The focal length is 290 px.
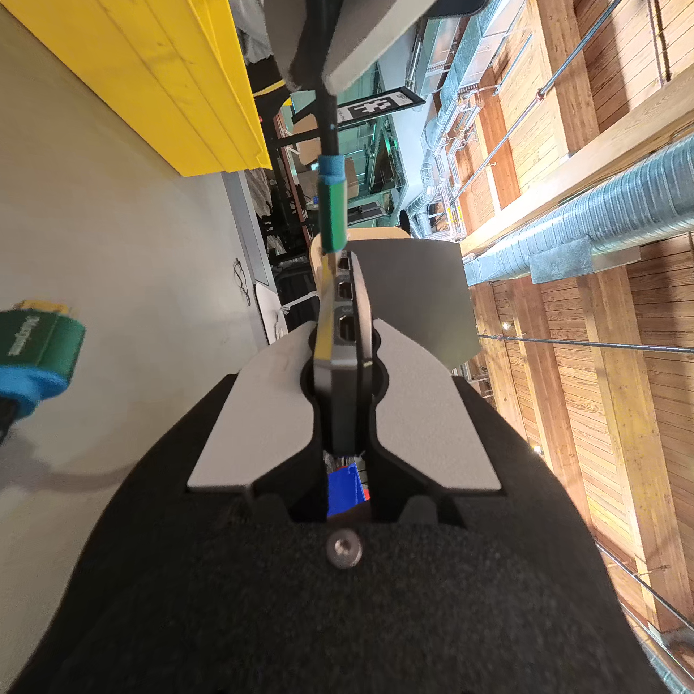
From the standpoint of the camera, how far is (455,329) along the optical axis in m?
0.671

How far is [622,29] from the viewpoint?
7.493 ft

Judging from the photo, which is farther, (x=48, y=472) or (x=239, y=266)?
(x=239, y=266)

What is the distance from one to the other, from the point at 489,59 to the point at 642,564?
18.492 ft

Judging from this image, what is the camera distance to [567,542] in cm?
5.4

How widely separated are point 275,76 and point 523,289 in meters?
3.985

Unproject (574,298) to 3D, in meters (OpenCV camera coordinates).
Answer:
(2.693, -0.580, 3.446)

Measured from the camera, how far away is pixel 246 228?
0.563 meters

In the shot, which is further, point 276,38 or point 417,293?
point 417,293

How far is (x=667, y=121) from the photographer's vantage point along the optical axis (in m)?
1.688

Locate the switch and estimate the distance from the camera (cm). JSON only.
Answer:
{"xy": [339, 360], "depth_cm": 8.2}

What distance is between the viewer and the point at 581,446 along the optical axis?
13.164ft

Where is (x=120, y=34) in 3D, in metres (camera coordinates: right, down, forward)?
(-0.145, -0.200, 0.187)

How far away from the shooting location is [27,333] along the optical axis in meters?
0.082

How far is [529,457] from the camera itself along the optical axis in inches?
2.71

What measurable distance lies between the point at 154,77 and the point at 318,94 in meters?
0.223

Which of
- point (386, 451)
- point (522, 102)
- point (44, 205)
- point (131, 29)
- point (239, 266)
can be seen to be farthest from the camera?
point (522, 102)

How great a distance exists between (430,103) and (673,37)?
3633 millimetres
